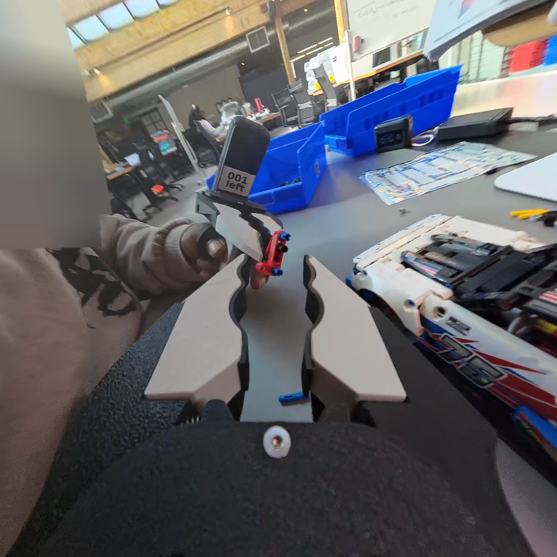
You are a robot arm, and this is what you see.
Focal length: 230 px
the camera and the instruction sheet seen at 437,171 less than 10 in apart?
nope

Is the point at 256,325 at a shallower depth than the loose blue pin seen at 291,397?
nope

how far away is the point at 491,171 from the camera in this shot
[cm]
33 cm

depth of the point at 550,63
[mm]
3138 mm

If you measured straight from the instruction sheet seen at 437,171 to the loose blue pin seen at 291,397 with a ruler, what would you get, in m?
0.43 m

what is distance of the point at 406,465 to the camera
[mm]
46 mm

